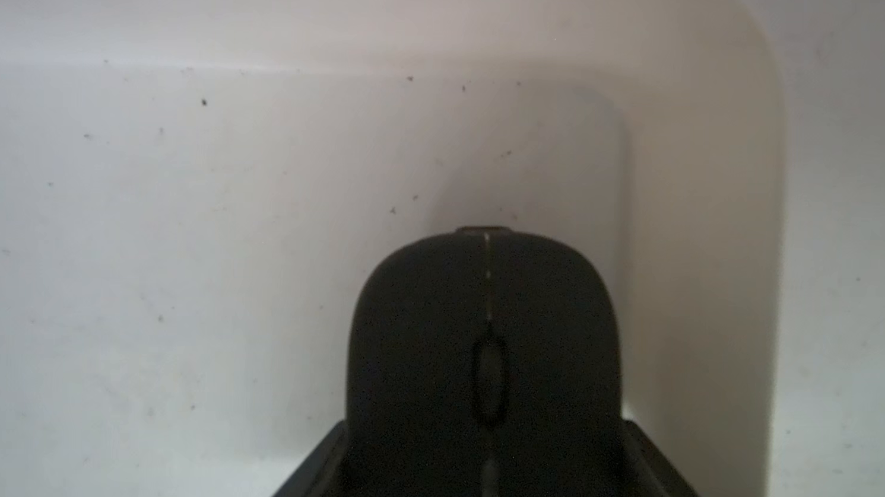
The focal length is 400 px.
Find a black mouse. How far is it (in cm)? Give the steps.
Location: (482, 464)
Opposite edges: (346, 400), (620, 400)
Size in pixels = 620 - 346 = 274 px
Real size ≈ 5.1 cm
Distance from the camera = focal length × real size / size in pixels = 400 × 5.1 / 274 = 7.4 cm
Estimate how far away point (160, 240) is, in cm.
9.7
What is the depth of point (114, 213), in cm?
9.5
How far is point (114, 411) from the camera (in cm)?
9.8
